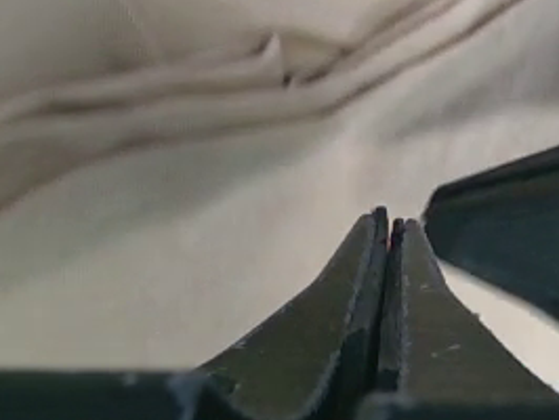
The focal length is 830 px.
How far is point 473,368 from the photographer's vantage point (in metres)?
0.082

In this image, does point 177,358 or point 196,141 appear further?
point 177,358

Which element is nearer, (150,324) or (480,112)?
(150,324)

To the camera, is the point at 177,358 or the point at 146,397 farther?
the point at 177,358

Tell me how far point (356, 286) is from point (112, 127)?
3.49 inches

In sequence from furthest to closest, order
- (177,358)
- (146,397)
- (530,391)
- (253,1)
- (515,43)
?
(515,43), (177,358), (253,1), (530,391), (146,397)

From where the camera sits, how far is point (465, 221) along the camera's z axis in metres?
0.171

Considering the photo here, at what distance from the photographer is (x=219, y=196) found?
7.92 inches

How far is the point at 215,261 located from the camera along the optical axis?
20.8 cm

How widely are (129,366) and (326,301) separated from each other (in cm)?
11.2

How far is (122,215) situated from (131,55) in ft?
0.115

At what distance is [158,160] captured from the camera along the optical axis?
18.9 centimetres

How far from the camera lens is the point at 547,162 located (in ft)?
0.552

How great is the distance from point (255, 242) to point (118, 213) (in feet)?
0.127

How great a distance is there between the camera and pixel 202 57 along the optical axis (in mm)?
188

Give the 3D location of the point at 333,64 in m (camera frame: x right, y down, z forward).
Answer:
(0.014, -0.037, 0.208)

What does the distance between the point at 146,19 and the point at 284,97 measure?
0.039 meters

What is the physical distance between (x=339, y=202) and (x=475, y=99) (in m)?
0.056

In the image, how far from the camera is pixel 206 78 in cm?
18.8

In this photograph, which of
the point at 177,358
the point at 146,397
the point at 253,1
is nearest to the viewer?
the point at 146,397

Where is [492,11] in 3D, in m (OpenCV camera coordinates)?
(0.062, -0.059, 0.233)

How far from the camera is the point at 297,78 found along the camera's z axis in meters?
0.202

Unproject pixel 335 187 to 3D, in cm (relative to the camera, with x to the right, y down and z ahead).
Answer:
(1.5, -0.6, 22.0)
